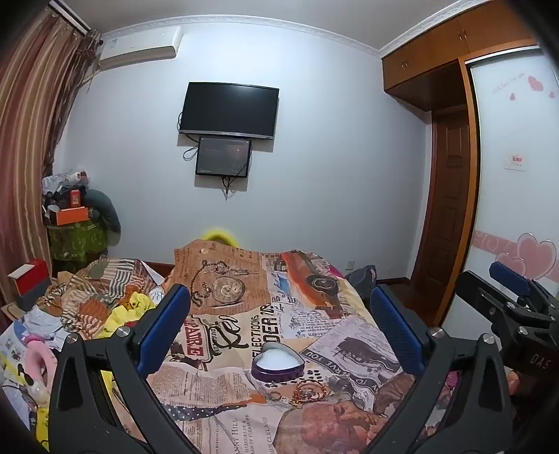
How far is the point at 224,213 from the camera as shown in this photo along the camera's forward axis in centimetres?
164.7

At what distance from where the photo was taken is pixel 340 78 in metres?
1.58

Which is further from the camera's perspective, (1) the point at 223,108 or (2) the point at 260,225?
(2) the point at 260,225

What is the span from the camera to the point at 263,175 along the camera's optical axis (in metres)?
1.65

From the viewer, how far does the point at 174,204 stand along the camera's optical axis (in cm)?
154.4

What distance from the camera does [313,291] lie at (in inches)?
35.36

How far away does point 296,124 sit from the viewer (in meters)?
1.61

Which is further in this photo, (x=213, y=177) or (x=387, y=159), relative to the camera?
(x=387, y=159)

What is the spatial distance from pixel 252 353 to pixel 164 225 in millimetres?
1476

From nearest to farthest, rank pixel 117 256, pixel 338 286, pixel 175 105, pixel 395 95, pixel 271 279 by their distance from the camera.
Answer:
1. pixel 271 279
2. pixel 338 286
3. pixel 175 105
4. pixel 117 256
5. pixel 395 95

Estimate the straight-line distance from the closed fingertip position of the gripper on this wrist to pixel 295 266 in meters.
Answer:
0.93

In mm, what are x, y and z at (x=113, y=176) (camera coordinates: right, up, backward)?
(-1399, 410, -1370)

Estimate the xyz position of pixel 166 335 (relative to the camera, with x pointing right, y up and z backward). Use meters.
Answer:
(-0.051, -0.050, -0.078)

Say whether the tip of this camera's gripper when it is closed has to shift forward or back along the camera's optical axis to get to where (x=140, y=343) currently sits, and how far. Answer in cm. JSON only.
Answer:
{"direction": "back", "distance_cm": 7.1}

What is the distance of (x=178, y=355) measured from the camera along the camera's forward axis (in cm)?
34.9

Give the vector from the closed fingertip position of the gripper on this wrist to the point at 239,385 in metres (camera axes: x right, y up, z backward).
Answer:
(-0.073, -0.251, -0.170)

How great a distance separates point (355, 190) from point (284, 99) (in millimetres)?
1002

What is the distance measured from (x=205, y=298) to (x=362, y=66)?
7.576ft

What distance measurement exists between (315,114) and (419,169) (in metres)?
1.30

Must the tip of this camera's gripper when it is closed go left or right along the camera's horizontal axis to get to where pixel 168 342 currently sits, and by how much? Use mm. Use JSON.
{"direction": "left", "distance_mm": 51}

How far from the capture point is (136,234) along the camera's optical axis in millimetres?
1513

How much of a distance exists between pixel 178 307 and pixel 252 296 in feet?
2.29

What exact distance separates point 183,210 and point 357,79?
1974mm

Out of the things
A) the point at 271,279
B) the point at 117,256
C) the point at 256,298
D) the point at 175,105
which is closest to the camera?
the point at 256,298

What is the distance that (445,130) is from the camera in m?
1.58

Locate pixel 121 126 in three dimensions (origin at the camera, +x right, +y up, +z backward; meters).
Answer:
(-1.348, 0.836, -1.301)
